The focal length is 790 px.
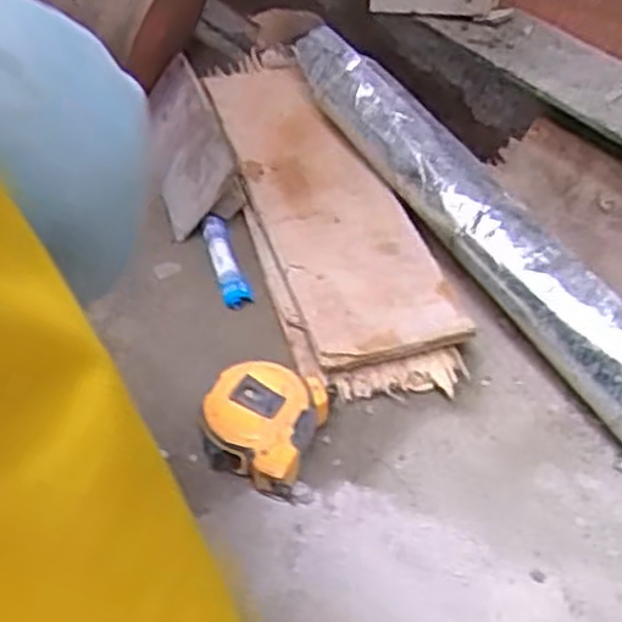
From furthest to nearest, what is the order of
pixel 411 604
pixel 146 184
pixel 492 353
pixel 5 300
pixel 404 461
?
pixel 146 184 > pixel 492 353 > pixel 404 461 > pixel 411 604 > pixel 5 300

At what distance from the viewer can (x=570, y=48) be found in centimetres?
64.6

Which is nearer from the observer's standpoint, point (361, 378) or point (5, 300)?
point (5, 300)

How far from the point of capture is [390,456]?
54.7 cm

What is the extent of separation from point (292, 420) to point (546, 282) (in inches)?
8.68

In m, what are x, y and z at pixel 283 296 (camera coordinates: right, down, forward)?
(-0.021, -0.011, 0.615)

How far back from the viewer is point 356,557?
493mm

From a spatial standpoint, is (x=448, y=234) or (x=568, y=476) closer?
(x=568, y=476)

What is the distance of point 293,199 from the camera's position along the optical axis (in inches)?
25.92

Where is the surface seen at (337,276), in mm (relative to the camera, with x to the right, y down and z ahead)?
(20, -27, 619)

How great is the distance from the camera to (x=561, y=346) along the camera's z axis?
568 mm

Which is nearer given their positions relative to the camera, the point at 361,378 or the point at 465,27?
the point at 361,378

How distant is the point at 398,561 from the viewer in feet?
1.626

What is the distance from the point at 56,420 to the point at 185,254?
523mm

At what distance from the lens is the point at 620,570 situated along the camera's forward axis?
50.7 centimetres

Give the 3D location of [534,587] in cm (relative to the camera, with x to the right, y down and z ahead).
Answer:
(13.9, 17.2, 49.5)

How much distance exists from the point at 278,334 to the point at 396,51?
0.312m

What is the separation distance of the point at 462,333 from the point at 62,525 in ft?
1.482

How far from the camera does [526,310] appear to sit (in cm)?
59.4

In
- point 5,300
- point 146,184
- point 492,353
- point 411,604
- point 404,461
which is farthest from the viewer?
point 146,184

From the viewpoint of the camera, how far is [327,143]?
717 mm

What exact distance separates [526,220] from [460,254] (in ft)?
0.185

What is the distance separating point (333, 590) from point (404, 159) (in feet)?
1.143
